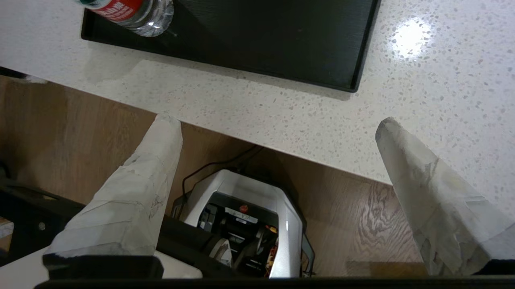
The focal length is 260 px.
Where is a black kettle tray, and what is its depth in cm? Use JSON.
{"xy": [297, 40], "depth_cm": 28.4}
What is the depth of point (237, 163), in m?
1.210
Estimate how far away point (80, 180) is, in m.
1.462
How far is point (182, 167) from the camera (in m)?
1.283
